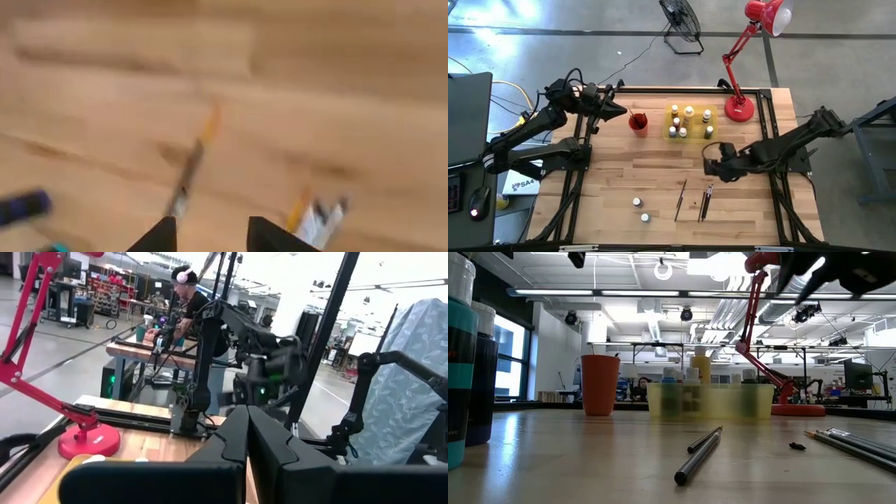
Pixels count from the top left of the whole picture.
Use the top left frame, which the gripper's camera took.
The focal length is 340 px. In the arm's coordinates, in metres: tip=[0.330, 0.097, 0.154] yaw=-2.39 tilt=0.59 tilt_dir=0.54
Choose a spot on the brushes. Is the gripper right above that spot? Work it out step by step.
Brushes: pixel (188, 181)
Spot straight below the gripper: (323, 150)
Gap right in the picture ≈ -0.106 m
Gap up in the picture ≈ -0.036 m
Picture right, in the arm's axes = (cos(yaw), sin(yaw)) = (cos(-2.39), sin(-2.39)) = (-0.731, -0.683)
Picture up, in the arm's axes = (-sin(yaw), cos(yaw)) = (0.683, -0.731)
Move = gap right * picture right + gap up * picture up = -0.106 * (-0.731, -0.683) + (-0.036) * (0.683, -0.731) = (0.053, 0.099) m
Goal = tip + move = (0.330, 0.097) + (0.053, 0.099) = (0.383, 0.196) m
Distance to move = sqrt(0.053^2 + 0.099^2) = 0.112 m
Lined up (within 0.02 m)? 0.112 >= 0.02, so no
